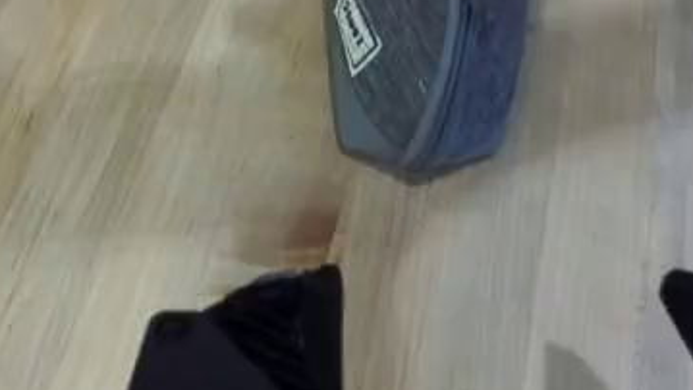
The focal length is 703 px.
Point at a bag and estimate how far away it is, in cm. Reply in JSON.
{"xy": [407, 41], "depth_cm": 27.4}
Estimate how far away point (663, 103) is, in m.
0.35
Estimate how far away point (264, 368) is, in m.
0.11
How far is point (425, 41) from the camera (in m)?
0.27
